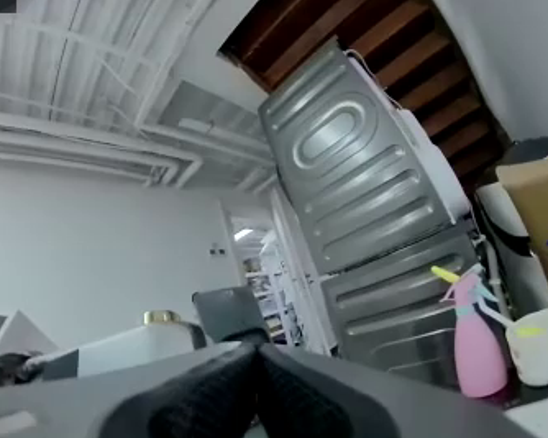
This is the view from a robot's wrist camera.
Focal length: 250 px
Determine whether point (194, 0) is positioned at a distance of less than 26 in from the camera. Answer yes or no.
No
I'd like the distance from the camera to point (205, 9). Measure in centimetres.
About 115.0 cm
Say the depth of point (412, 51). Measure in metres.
About 1.463 m
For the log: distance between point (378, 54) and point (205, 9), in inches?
About 46.4 in
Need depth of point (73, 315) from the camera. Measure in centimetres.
About 130.9 cm
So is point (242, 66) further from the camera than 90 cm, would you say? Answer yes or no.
Yes
